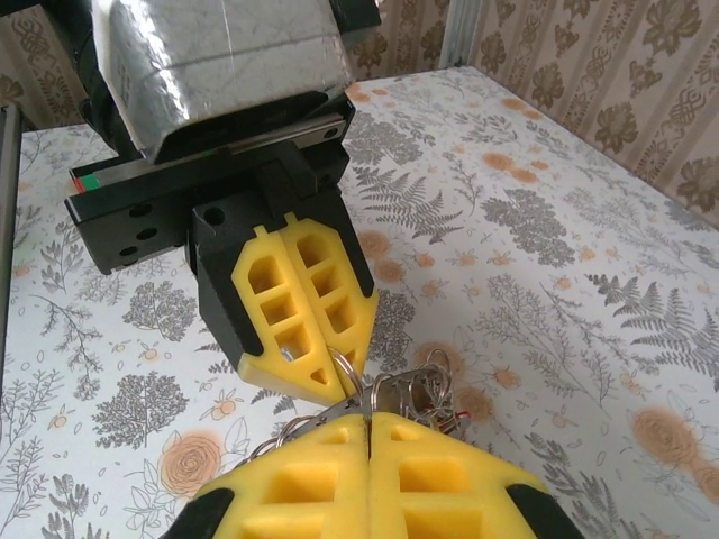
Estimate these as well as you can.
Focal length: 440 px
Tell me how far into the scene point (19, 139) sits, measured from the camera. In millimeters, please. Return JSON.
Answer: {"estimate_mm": 547}
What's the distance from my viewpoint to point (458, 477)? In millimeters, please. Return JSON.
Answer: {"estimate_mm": 70}
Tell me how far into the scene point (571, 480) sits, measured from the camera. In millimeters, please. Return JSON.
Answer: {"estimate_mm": 297}
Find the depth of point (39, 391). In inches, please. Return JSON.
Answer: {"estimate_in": 12.5}
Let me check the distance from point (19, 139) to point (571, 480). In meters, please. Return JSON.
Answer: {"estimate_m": 0.699}
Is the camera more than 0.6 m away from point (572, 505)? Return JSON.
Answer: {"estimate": false}
